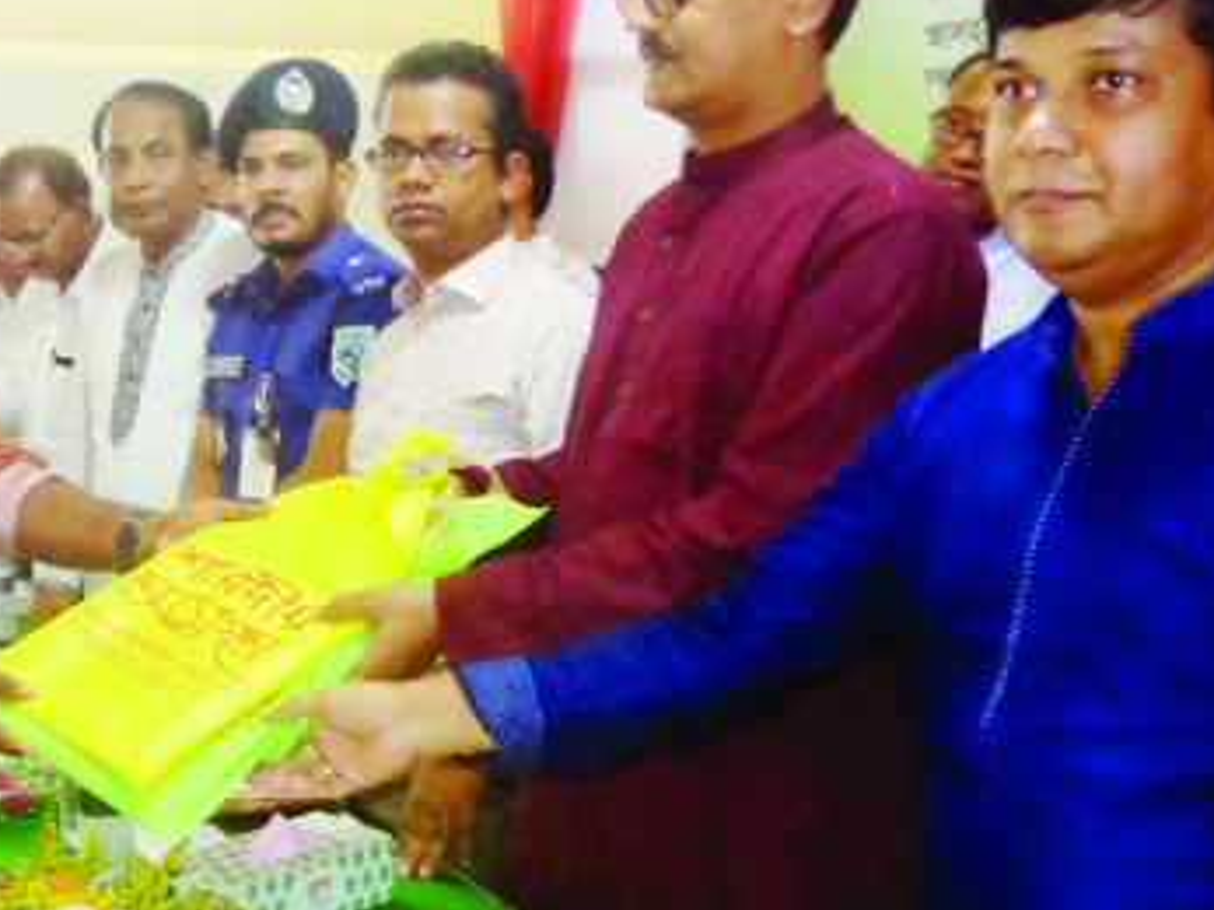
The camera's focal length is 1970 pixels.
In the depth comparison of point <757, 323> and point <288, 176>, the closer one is point <757, 323>.
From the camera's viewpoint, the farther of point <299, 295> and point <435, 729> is point <299, 295>.
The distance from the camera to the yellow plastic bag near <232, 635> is 1.44 meters.
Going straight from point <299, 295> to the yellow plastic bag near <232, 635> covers 1.36 meters.
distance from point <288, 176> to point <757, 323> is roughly 1.27 meters
